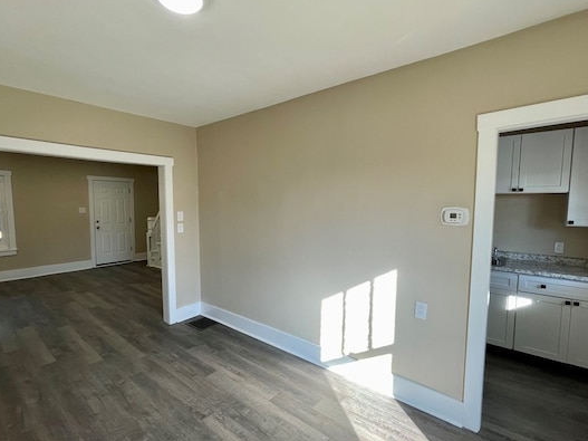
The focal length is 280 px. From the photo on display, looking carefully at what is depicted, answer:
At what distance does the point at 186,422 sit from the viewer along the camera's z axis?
6.47 ft

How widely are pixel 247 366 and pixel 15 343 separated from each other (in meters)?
2.68

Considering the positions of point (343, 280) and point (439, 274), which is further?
point (343, 280)

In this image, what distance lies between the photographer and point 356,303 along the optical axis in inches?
95.7

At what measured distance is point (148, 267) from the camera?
263 inches

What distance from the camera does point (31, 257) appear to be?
567 cm

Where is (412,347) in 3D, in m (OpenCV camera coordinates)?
(0.93, 1.00, 2.15)

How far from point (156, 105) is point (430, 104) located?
8.64 feet

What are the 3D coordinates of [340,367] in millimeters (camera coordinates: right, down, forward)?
(439, 1390, 2560)

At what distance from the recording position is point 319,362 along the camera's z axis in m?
2.71

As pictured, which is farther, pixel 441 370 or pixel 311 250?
pixel 311 250

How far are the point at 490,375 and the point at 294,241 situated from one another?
87.6 inches

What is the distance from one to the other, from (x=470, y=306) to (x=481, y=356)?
1.15 ft

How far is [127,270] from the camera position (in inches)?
248

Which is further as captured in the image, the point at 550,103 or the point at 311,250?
the point at 311,250

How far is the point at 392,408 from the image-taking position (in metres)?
2.13

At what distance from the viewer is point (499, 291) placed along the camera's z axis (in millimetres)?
2812

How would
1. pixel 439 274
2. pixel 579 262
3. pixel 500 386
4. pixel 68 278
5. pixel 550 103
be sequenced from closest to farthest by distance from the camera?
pixel 550 103
pixel 439 274
pixel 500 386
pixel 579 262
pixel 68 278

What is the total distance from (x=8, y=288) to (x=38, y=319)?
6.96 feet

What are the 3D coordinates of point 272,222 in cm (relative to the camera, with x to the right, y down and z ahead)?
(-23, 3, 304)

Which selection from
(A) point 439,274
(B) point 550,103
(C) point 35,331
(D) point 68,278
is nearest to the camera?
(B) point 550,103

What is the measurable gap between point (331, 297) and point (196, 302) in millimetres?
2214

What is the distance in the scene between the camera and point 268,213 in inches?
121
